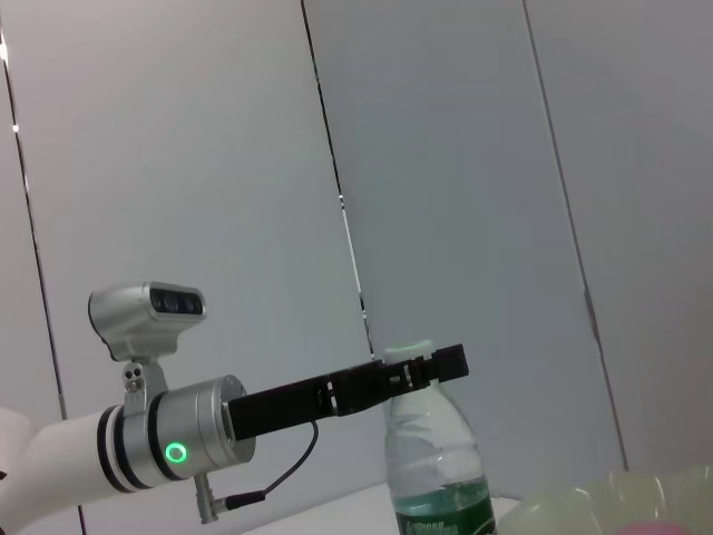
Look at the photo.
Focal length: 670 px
From where the picture was taken, point (575, 405) is about 65.5 centimetres away.
The distance between the lens and point (614, 377) is 61.1 centimetres.
From where the picture was taken, point (582, 476) is about 65.9 centimetres away.
